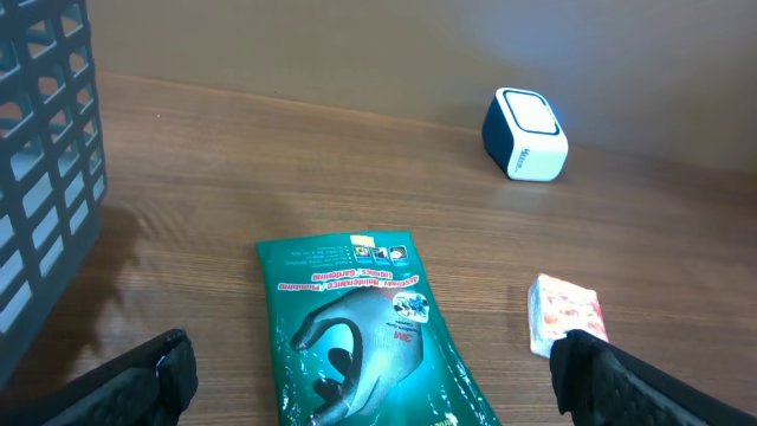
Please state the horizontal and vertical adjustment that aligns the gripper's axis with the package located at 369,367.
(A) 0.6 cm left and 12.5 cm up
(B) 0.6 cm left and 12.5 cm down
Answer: B
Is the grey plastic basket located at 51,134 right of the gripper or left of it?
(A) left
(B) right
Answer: A
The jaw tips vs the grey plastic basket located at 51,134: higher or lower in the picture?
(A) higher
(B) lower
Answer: B
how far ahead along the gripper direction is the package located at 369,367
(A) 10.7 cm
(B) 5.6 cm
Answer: A
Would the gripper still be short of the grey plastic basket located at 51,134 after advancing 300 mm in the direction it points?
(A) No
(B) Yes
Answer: A
